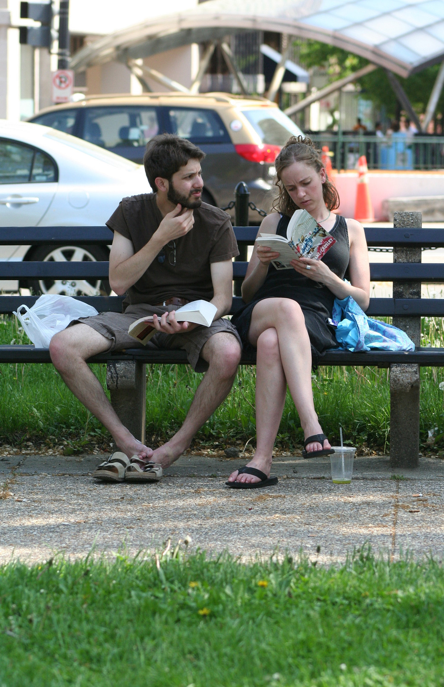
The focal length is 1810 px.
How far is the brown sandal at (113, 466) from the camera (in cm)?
782.0
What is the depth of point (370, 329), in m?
8.281
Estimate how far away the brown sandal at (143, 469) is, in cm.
778.9
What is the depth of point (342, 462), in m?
7.809
